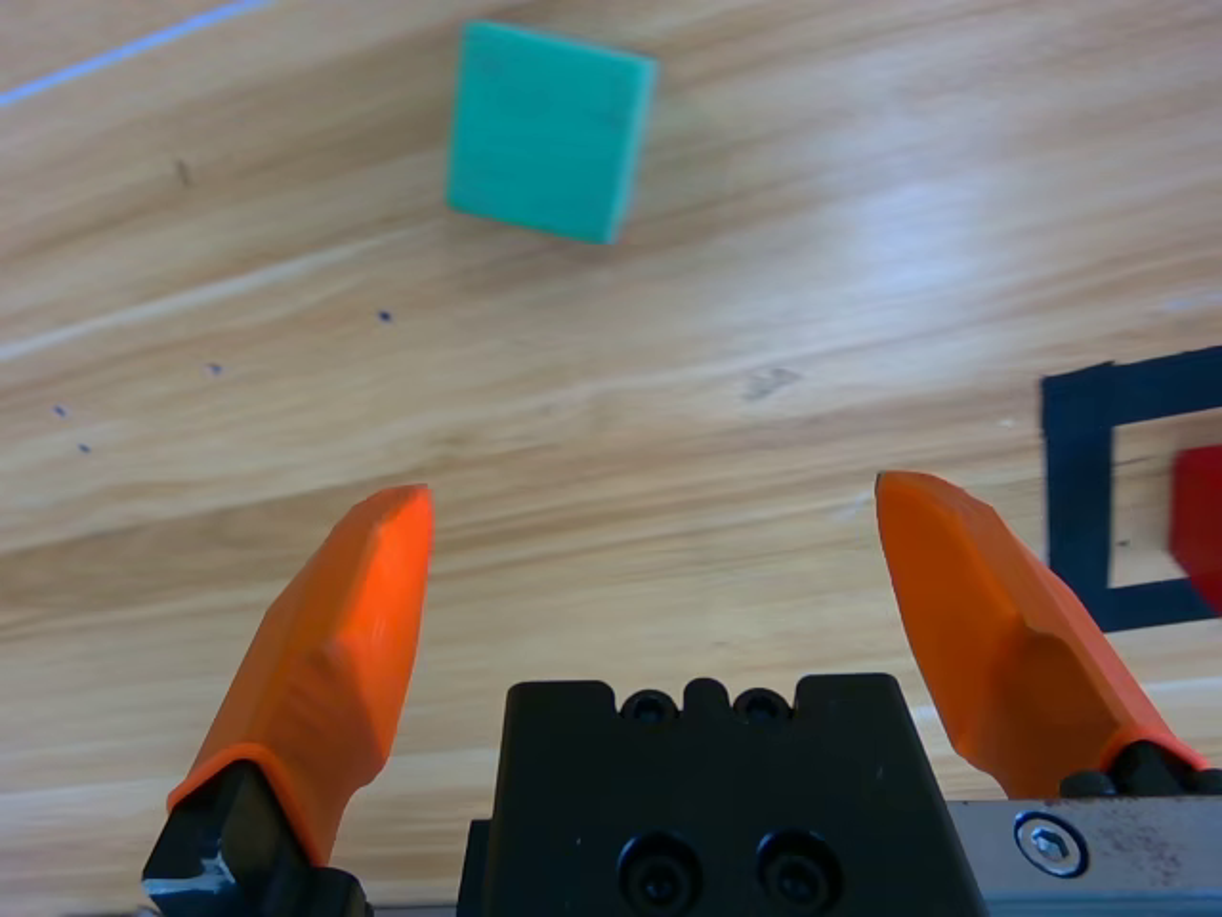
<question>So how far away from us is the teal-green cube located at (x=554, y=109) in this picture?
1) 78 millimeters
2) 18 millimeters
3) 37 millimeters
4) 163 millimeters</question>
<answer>4</answer>
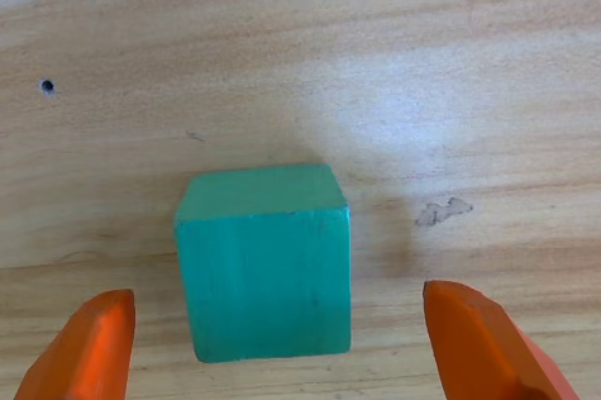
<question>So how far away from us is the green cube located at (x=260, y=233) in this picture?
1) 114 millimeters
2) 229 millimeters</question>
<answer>1</answer>
